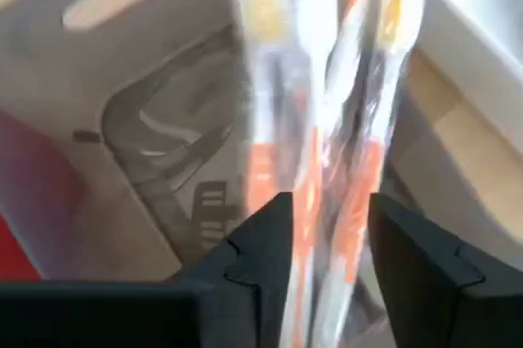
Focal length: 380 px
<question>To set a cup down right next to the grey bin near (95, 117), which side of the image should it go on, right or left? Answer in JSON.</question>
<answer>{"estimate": "left"}</answer>
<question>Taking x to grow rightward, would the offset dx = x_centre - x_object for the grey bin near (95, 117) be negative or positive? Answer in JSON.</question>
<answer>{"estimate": "positive"}</answer>
